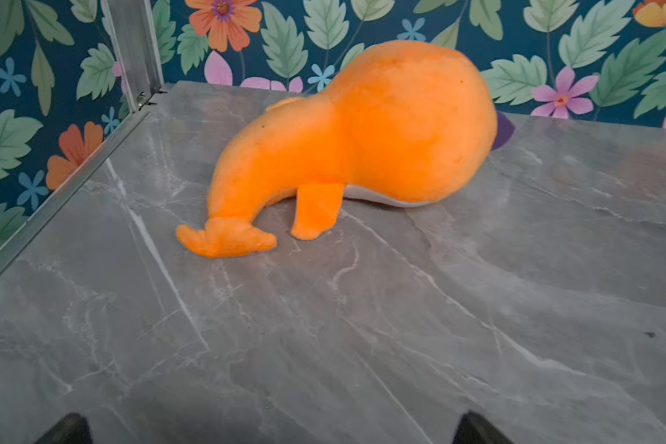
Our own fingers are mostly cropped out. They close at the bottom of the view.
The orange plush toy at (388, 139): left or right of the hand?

Right.

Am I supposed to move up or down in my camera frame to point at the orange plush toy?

Up.

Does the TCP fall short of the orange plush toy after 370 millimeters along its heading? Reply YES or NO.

NO.

